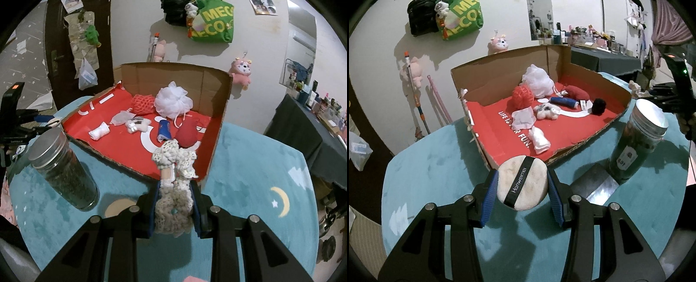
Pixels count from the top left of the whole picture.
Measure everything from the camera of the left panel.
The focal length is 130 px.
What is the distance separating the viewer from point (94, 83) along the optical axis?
997mm

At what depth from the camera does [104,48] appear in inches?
39.64

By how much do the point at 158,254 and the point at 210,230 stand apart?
0.391 ft

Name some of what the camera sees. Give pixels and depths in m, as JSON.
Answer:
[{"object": "cream crocheted doll", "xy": [173, 160], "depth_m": 0.115}]

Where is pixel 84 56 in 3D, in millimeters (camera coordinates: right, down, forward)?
(-861, -902, 811)

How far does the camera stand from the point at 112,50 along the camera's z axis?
3.674 ft

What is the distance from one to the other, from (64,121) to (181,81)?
0.331 metres

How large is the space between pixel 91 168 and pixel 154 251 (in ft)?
0.634

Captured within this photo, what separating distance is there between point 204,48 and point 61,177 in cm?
118.2

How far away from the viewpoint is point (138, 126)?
0.963 feet

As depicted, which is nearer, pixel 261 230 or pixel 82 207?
pixel 261 230

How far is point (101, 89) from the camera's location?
1.276 meters

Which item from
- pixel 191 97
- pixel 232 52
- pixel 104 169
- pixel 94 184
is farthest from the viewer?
pixel 232 52

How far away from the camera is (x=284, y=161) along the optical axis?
253 mm

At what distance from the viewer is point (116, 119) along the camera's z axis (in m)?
0.325

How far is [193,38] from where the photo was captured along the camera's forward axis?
0.702 m

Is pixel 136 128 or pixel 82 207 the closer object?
pixel 82 207

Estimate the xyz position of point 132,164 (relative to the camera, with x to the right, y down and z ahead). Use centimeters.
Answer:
(-7.5, 2.4, 23.5)
